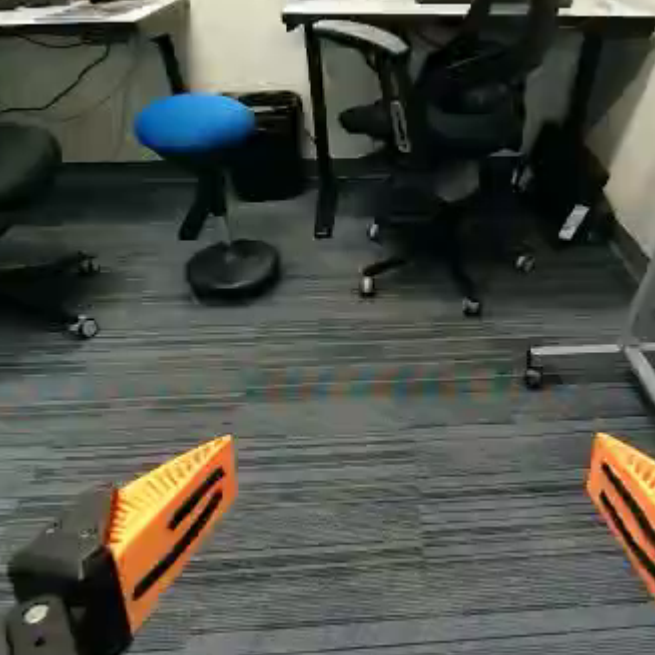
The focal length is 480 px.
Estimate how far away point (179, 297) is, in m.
1.642
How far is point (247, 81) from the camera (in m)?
2.082
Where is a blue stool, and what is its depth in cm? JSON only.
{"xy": [197, 131], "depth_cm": 124.7}
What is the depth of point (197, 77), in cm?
205.6
